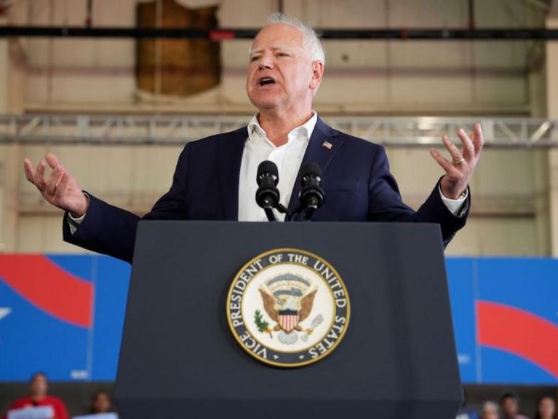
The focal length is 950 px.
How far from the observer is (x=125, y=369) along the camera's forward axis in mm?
1315

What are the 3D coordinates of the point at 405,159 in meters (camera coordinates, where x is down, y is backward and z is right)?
(-0.61, -11.47, 1.54)

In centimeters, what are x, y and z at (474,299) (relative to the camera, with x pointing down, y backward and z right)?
(79, -824, 171)

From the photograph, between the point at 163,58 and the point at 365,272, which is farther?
the point at 163,58

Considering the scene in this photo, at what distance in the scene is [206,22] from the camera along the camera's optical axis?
11.6m

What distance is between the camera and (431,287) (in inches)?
54.3

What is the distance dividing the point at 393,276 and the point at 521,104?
1053 centimetres

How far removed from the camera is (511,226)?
11.3 m

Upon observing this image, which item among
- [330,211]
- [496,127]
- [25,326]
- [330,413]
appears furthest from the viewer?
[496,127]

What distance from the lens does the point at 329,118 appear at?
10726mm

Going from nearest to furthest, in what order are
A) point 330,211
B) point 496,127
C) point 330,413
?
point 330,413 < point 330,211 < point 496,127

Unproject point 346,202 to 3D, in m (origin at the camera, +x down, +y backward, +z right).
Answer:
(-0.01, -1.90, 0.14)

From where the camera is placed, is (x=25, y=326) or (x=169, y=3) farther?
(x=169, y=3)

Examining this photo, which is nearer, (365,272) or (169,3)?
(365,272)

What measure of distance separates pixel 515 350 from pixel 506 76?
14.8 ft

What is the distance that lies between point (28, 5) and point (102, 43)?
40.9 inches

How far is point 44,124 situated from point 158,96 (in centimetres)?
168

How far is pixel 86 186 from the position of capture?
1141 cm

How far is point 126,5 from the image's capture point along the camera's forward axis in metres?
11.8

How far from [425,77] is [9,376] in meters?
6.18

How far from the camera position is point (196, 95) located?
1154 cm

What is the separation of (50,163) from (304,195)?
0.57 metres

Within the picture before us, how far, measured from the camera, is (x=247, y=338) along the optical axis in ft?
4.35
